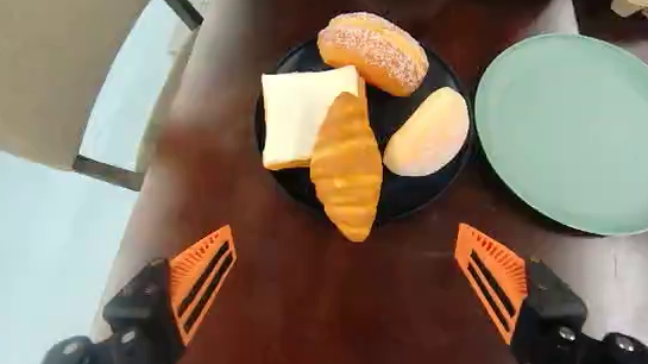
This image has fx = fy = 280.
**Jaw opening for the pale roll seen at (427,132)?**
6.2 centimetres.

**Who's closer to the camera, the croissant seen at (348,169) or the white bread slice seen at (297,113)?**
The croissant.

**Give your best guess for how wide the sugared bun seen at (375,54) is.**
6.6 centimetres.

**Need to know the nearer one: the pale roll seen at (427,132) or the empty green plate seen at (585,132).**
The pale roll.

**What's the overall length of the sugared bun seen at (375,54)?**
13.0 centimetres.

